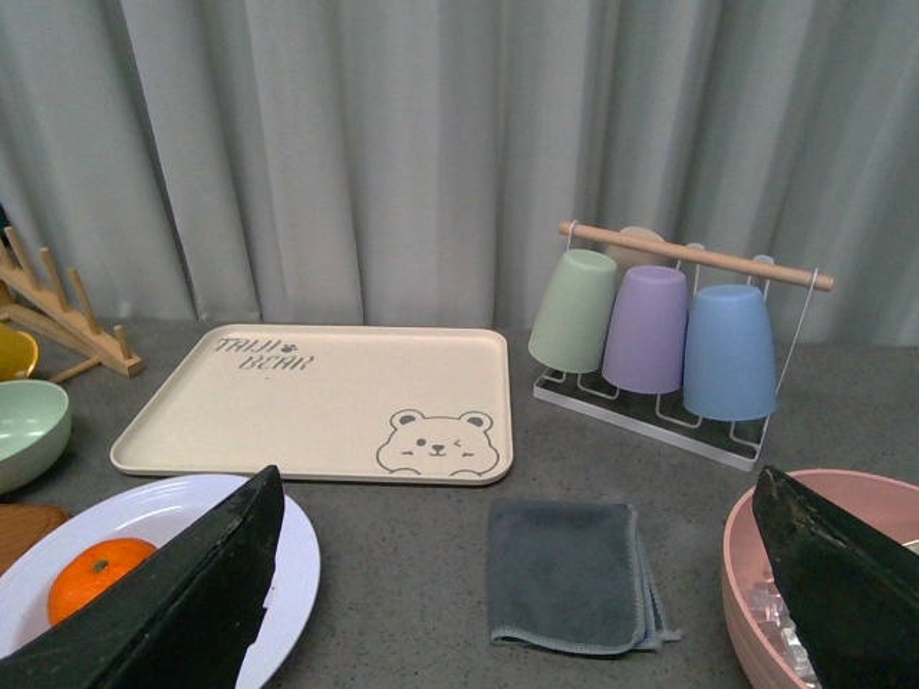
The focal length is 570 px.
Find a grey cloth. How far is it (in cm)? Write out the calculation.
Pixel: (566, 570)
Opposite edges: (486, 575), (654, 582)
Size in pixels = sqrt((654 - 486)**2 + (582 - 575)**2) = 168 px
Real size ~ 12.4 cm
Depth = focal length * real size / size in pixels = 570 * 12.4 / 168 = 42.1 cm
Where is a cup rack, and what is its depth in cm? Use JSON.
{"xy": [656, 422], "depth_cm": 59.1}
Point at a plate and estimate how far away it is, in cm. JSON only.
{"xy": [296, 567], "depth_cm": 40.5}
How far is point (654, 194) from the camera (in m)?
0.687
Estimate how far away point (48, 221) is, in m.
0.731
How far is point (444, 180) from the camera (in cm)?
66.8
